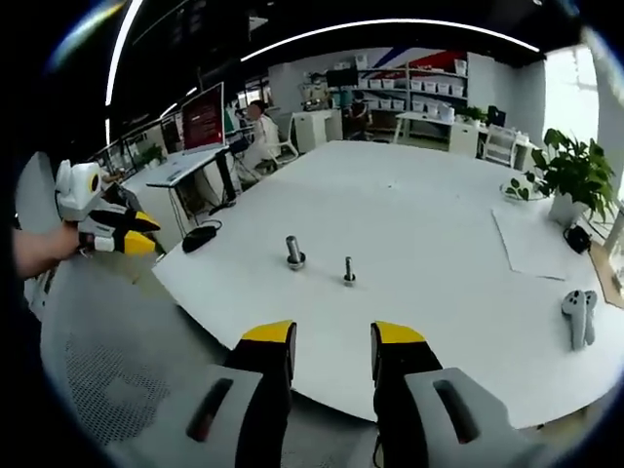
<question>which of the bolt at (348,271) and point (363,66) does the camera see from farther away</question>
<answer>Point (363,66)</answer>
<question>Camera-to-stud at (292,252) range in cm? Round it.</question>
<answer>36 cm</answer>
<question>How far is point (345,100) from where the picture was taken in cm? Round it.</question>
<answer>409 cm</answer>
